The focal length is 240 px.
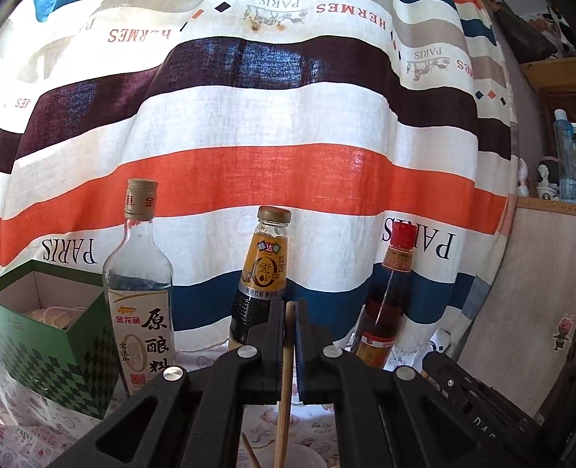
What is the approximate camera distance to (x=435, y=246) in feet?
0.873

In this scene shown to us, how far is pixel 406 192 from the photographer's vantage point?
304 mm

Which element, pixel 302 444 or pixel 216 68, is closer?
pixel 216 68

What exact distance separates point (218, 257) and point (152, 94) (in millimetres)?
192

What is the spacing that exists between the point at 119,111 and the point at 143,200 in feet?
0.476

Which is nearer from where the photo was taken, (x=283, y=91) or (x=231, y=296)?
(x=283, y=91)

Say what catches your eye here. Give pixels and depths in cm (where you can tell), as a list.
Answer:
- wooden chopstick [282, 411]
- striped cloth [286, 178]: 24.1 cm
- white cup [305, 459]
- open green checked box [50, 333]

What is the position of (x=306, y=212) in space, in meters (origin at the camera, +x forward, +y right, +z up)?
(0.230, 0.018, 0.021)

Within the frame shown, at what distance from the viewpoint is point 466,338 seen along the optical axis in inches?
11.47

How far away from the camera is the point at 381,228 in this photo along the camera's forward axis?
0.297 m

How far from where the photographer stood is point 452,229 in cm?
25.1

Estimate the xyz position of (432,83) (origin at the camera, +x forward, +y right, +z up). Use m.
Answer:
(0.246, 0.209, 0.219)

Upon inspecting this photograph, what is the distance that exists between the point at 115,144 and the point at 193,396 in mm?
274

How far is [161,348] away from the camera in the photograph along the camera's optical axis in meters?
0.193

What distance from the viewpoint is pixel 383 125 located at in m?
0.215

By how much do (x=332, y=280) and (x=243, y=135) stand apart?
0.171 metres

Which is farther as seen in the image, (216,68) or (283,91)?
(283,91)

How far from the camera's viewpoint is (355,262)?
0.233 m
